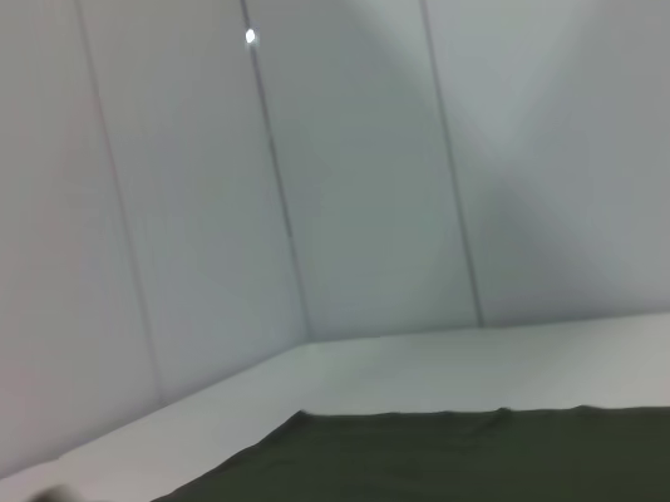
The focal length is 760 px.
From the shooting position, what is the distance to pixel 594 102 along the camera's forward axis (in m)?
1.129

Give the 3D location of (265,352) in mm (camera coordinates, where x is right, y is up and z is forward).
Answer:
(-132, -192, 1447)

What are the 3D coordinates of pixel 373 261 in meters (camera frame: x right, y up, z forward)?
(0.072, -0.020, 1.417)

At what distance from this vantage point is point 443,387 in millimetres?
978

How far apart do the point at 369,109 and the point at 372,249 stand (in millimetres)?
256

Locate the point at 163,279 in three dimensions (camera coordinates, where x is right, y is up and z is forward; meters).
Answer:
(-0.286, -0.047, 1.276)

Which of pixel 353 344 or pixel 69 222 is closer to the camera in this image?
pixel 69 222

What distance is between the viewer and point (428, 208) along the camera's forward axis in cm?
132.8

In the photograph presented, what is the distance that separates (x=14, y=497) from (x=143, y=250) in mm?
451

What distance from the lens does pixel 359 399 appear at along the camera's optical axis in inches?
39.55

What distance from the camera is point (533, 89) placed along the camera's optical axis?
46.38 inches

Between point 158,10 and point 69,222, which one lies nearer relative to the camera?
point 69,222

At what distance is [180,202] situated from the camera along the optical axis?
131.9 centimetres

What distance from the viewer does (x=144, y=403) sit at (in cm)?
122.1

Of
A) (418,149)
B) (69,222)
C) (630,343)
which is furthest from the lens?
(418,149)

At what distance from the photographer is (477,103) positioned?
1237mm

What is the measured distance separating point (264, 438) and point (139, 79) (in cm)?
67.0

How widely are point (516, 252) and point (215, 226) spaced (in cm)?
53.3

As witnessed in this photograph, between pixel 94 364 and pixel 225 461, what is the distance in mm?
381

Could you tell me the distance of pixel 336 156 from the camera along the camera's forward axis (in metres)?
1.421

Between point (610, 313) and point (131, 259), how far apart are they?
2.486 ft

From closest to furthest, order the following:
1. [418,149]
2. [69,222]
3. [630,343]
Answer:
[630,343] → [69,222] → [418,149]

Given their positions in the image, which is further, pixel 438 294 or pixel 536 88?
pixel 438 294
